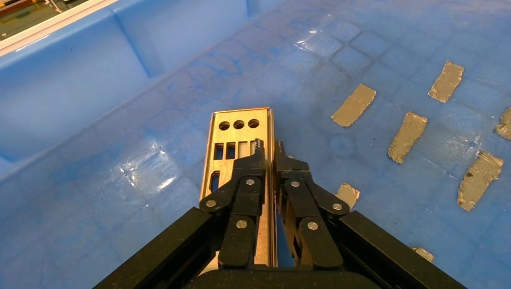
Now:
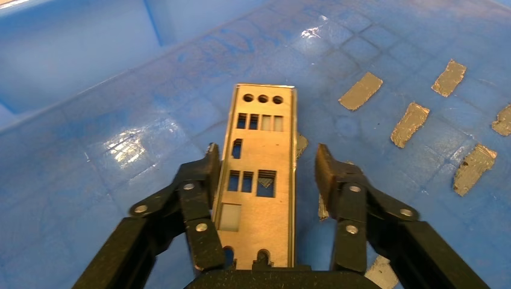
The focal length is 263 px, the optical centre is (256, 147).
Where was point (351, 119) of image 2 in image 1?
[346, 136]
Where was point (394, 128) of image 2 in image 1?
[391, 142]
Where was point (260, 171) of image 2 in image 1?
hidden
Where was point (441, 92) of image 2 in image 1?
[438, 98]
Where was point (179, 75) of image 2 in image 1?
[169, 106]
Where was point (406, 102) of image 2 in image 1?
[402, 112]
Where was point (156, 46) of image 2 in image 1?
[145, 79]
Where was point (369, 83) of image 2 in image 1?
[362, 96]
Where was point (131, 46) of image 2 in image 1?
[119, 83]
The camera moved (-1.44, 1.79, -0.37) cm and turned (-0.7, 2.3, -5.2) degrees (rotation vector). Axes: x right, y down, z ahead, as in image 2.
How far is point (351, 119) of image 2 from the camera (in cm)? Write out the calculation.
Same point in image 1: (346, 136)
Lens distortion: small
Corrected for the turn = (346, 136) rotated by (0.7, -2.3, 5.2) degrees = (335, 141)
Parallax in y = 141 - 119 = 22 px
Pixels from centre = 141 - 147 = -6 px
Depth = (focal length * move down - pixels from centre * move ahead) / parallax = (263 * 1.79 - (-6) * (-0.37)) / 22 = (470.77 - 2.22) / 22 = 468.55 / 22 = 21.3 cm
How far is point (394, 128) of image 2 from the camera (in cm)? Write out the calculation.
Same point in image 1: (391, 142)
Lens distortion: small
Corrected for the turn = (391, 142) rotated by (0.7, -2.3, 5.2) degrees = (378, 150)
Parallax in y = 150 - 128 = 22 px
Pixels from centre = 150 - 147 = 3 px
Depth = (focal length * move down - pixels from centre * move ahead) / parallax = (263 * 1.79 - 3 * (-0.37)) / 22 = (470.77 - (-1.11)) / 22 = 471.88 / 22 = 21.4 cm
